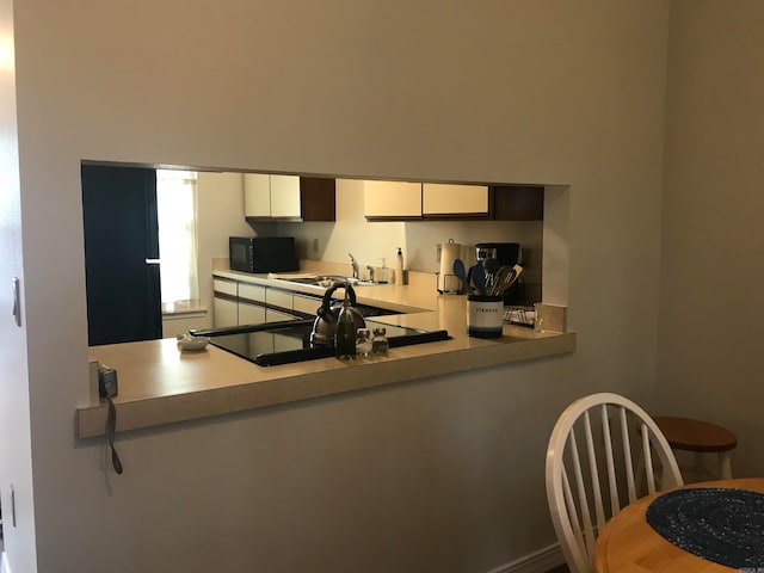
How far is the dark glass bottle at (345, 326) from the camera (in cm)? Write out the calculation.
Endpoints: (348, 284), (344, 358)
Real size ~ 23.8 cm
Apparent size = sqrt((348 - 344)**2 + (358 - 284)**2) = 74 px
Focal length ~ 640 px
Distance = focal length * real size / apparent size = 640 * 23.8 / 74 = 205.8 cm
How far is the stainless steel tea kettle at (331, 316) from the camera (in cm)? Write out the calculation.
Endpoints: (333, 283), (332, 346)
Real size ~ 21.7 cm
Apparent size = sqrt((333 - 332)**2 + (346 - 283)**2) = 63 px
Distance = focal length * real size / apparent size = 640 * 21.7 / 63 = 220.4 cm
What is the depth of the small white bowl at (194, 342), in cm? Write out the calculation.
Endpoints: (177, 342), (209, 343)
Real size ~ 11.0 cm
Apparent size = sqrt((209 - 177)**2 + (343 - 342)**2) = 32 px
Distance = focal length * real size / apparent size = 640 * 11.0 / 32 = 220.0 cm
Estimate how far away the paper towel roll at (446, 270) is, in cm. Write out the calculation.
Endpoints: (449, 240), (449, 293)
Real size ~ 31.1 cm
Apparent size = 293 - 240 = 53 px
Distance = focal length * real size / apparent size = 640 * 31.1 / 53 = 375.5 cm
